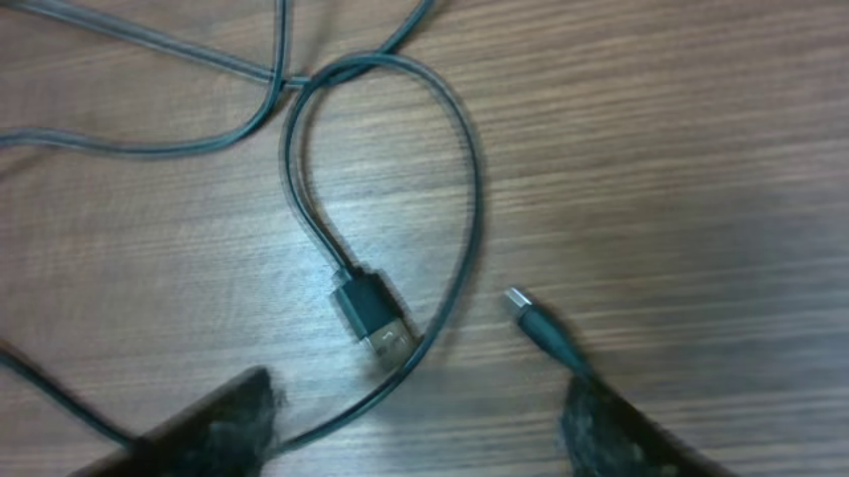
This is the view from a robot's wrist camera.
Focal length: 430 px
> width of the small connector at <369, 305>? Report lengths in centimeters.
1.6 centimeters.
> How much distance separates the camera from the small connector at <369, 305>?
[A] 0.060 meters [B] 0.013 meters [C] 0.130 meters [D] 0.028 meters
C
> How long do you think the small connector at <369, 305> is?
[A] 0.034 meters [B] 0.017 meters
A
